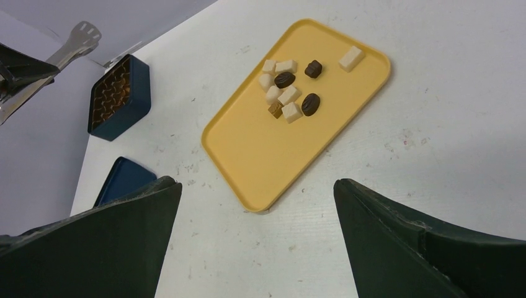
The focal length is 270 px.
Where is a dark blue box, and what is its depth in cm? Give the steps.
Position in the image: (121, 97)
Endpoints: (87, 129), (149, 72)
Size in pixels = sqrt((149 - 87)^2 + (129 - 72)^2) = 84 px
Actual size ≈ 22.4 cm
Distance = focal length * actual size / size in pixels = 270 * 22.4 / 84 = 72.0 cm
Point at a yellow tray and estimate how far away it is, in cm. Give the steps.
Position in the image: (262, 149)
Endpoints: (225, 179), (352, 38)
Size in pixels = sqrt((352 - 225)^2 + (179 - 38)^2) = 190 px
Actual size ≈ 30.9 cm
Distance = focal length * actual size / size in pixels = 270 * 30.9 / 190 = 43.9 cm
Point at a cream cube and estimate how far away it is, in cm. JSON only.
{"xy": [355, 55], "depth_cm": 39.7}
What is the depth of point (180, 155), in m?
0.566
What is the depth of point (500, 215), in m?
0.266
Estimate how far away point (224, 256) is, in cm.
42.7
